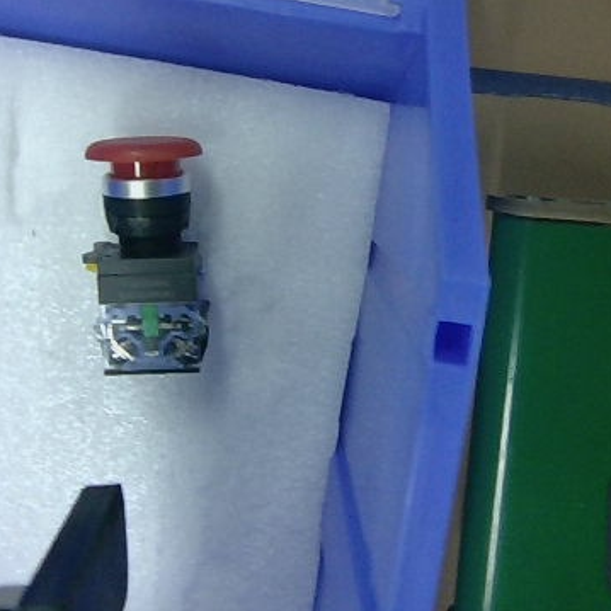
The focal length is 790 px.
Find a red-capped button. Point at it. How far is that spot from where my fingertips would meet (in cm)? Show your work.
Where the fingertips would meet: at (360, 502), depth ≈ 16.0 cm
Red-capped button: at (137, 157), depth ≈ 24.8 cm
Ahead = object depth - fingertip depth = 24.8 - 16.0 = 8.8 cm
Right of the fingertips ≈ -6.3 cm
Down from the fingertips ≈ -7.7 cm
Straight-line distance = √(ahead² + right² + down²) = √(8.8² + (-6.3)² + (-7.7)²) = 13.3 cm
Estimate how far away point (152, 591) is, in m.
0.30
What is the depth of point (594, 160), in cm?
32.2
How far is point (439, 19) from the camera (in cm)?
24.1
